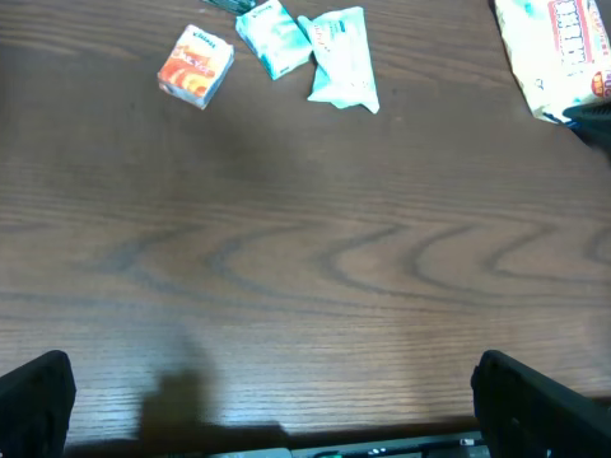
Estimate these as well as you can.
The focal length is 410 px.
Input: Camera-to-spot at pixel (404, 75) range?
A: 148 mm
B: 80 mm
C: 507 mm
D: 274 mm
Output: C
Input: Give me the range from the camera to the spot at pixel (407, 417).
A: 421 mm
B: 897 mm
Output: A
Input: Not the pixel distance, the real one: how far is the spot at pixel (5, 209) from the spot at pixel (26, 346)?
A: 72 mm
B: 227 mm
C: 402 mm
D: 128 mm
Output: D
Input: Measure how far the spot at pixel (407, 417) and the spot at pixel (143, 180) are from each other.
A: 3089 mm
B: 355 mm
C: 730 mm
D: 1502 mm
Output: B
Input: Tell me how far into the scene the spot at pixel (143, 180) sits, measured from the camera.
A: 213 mm
B: 114 mm
C: 398 mm
Output: C
Input: Out of the spot at pixel (299, 26) and the spot at pixel (26, 346), which one is the farther away?
A: the spot at pixel (299, 26)
B: the spot at pixel (26, 346)
Output: A
Input: The spot at pixel (569, 369) is it farther from camera than the spot at pixel (5, 209)?
A: Yes
B: No
Output: A
